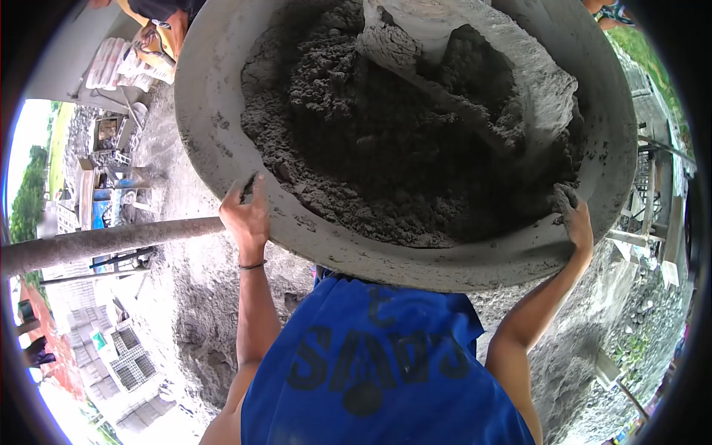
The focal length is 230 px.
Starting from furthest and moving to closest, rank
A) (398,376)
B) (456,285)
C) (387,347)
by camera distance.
(456,285), (387,347), (398,376)

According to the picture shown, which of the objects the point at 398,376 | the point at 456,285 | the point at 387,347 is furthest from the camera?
the point at 456,285

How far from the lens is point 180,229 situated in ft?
1.14

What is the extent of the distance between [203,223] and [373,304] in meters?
0.39

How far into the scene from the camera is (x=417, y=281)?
0.34m

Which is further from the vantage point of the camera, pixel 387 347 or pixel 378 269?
pixel 378 269

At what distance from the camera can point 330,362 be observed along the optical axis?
18.8cm

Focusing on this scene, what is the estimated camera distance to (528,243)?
1.451ft

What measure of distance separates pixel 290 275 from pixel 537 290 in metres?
1.48

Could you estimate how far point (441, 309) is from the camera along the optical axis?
1.022 ft

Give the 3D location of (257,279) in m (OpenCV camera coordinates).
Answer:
(-0.150, 0.078, 0.334)

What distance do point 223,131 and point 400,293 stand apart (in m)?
0.62

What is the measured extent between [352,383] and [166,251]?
2.52m

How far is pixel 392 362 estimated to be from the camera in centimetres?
19.0

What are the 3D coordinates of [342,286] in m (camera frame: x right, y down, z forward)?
(-0.014, 0.079, 0.321)

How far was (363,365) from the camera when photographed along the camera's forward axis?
188mm

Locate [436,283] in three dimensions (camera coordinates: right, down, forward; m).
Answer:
(0.129, 0.082, 0.334)

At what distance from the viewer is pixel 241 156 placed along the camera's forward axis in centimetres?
57.7

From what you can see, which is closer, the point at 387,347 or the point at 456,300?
the point at 387,347

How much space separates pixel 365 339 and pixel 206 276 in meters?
2.02

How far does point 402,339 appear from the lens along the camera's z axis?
0.723 ft

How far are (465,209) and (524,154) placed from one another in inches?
11.83

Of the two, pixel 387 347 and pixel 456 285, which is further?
pixel 456 285
